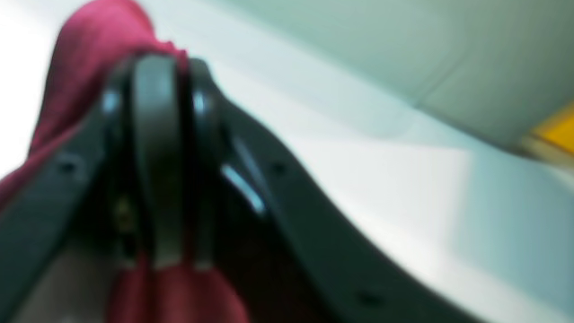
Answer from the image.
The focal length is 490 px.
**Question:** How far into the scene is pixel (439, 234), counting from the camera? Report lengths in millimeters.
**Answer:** Approx. 458 millimeters.

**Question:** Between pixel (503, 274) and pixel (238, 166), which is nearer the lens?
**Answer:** Pixel (238, 166).

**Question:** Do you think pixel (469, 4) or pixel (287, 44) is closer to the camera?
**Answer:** Pixel (469, 4).

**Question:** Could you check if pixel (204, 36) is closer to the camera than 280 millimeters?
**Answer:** No.

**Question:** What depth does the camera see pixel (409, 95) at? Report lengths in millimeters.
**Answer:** Approx. 530 millimeters.

